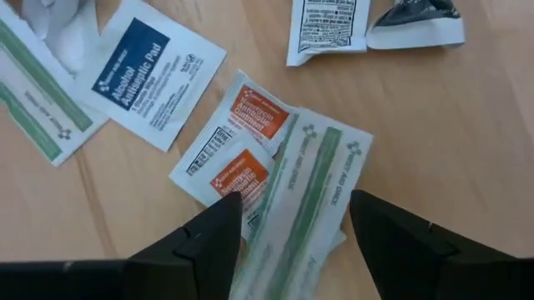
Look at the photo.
Prompt: How far does the TCP still need to travel forward to reach the level of the white printed packet located at <143, 80> (cm)? Leave out the unit.
Response: 2.3

Prompt: Determine the vertical component, in the gripper camera image, of the green-striped strip located at <39, 76>'s offset from the gripper's pointing line. (Unit: cm)
Response: 4.7 up

Prompt: What lateral and vertical jog brings the TCP onto the line toward the white printed packet located at <143, 80> (cm)?
Response: 6.4 to the left, then 4.5 up

Prompt: In the direction the gripper is pointing, how far off is the green-striped strip located at <39, 76> (cm)? Leave out the unit.
Response: 2.7

Prompt: Give the horizontal offset in the image from the fingertips to the green-striped strip located at <39, 76>. (Unit: cm)
Response: 11.3 to the left

